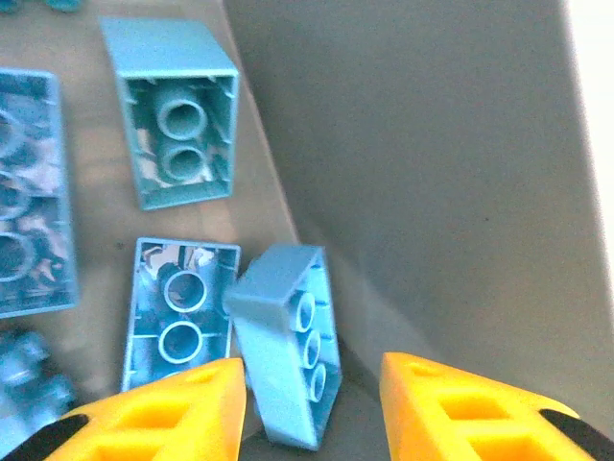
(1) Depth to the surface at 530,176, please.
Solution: 2.5 in
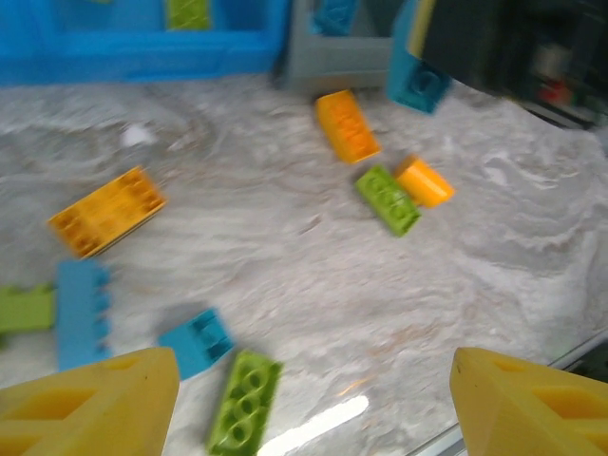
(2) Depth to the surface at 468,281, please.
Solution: 14.1 in
